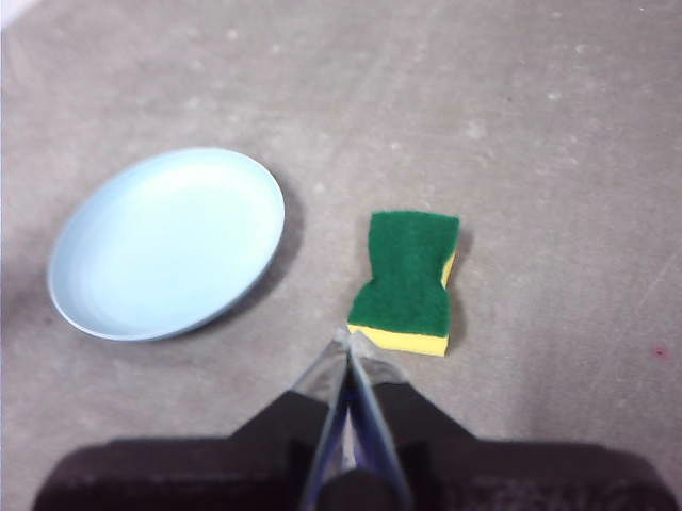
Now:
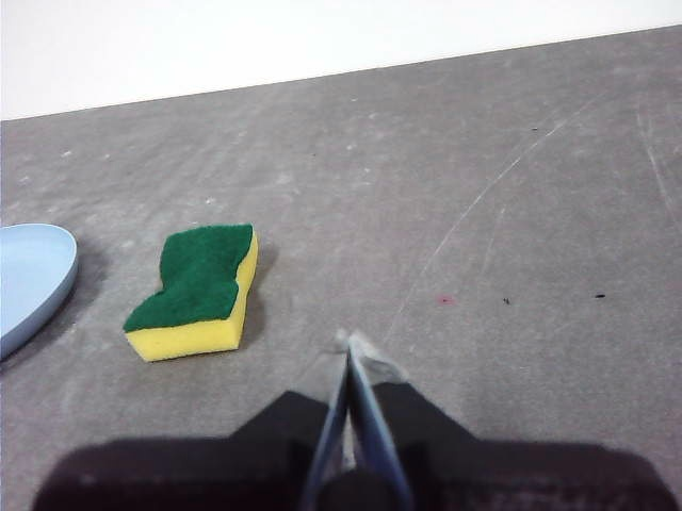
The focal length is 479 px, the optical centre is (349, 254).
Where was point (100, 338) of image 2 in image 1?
[312, 302]
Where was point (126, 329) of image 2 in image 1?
[349, 320]
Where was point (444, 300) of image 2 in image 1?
[659, 353]
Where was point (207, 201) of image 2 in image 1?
[392, 146]
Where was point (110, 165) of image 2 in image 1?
[281, 65]
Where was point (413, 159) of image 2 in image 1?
[632, 135]
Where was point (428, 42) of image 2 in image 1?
out of view
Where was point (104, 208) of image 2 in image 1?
[287, 130]
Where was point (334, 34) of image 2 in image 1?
out of view
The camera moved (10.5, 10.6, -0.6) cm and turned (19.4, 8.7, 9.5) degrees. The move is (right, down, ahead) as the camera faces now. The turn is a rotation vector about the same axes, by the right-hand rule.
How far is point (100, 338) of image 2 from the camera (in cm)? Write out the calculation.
Same point in image 1: (312, 302)
Lens distortion: small
With the camera's turn undone = (312, 302) rotated by (-19.4, -8.7, -9.5) degrees = (254, 495)
Parallax in y = 495 - 338 = 157 px
Pixels from centre = 495 - 254 = 241 px
Depth = (focal length · move down - pixels from centre · move ahead) / parallax = (479 · 10.6 - 241 · (-0.6)) / 157 = (5077.4 - (-144.6)) / 157 = 5222 / 157 = 33.3 cm
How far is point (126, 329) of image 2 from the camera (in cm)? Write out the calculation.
Same point in image 1: (349, 320)
Lens distortion: small
With the camera's turn undone = (349, 320) rotated by (-19.4, -8.7, -9.5) degrees = (298, 507)
Parallax in y = 507 - 329 = 178 px
Pixels from centre = 507 - 254 = 253 px
Depth = (focal length · move down - pixels from centre · move ahead) / parallax = (479 · 10.6 - 253 · (-0.6)) / 178 = (5077.4 - (-151.8)) / 178 = 5229.2 / 178 = 29.4 cm
